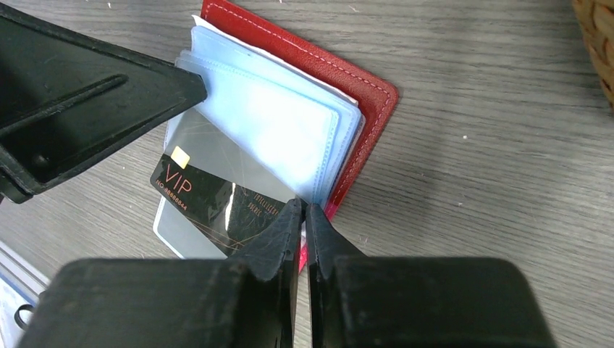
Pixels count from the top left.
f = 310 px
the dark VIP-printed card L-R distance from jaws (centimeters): 3.9 to the left
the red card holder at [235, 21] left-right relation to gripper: left
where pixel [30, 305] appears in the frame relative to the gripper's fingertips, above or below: below
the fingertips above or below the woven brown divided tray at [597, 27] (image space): below
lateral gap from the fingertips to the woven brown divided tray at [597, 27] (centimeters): 7.1 to the right
